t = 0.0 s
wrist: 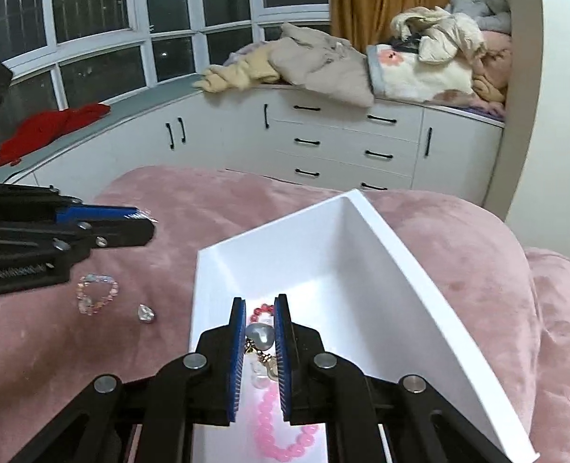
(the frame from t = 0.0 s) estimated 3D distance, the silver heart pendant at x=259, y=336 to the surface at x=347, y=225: 21.5 centimetres
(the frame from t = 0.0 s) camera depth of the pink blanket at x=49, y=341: 26.9 centimetres
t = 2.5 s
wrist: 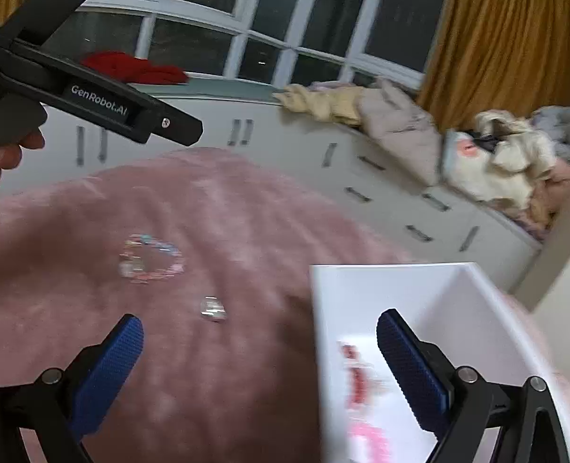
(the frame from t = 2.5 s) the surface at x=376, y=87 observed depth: 133.5 centimetres
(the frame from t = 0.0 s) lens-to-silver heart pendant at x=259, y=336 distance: 11.9 centimetres
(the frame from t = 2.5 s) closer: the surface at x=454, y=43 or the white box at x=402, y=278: the white box at x=402, y=278
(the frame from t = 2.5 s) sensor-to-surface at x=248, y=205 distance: 43.0 centimetres
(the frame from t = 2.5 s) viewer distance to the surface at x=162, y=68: 99.4 centimetres
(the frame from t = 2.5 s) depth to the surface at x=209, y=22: 137.9 centimetres
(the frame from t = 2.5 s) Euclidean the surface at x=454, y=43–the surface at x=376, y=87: 63.3 centimetres
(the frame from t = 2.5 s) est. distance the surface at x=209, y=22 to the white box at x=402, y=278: 180.1 centimetres
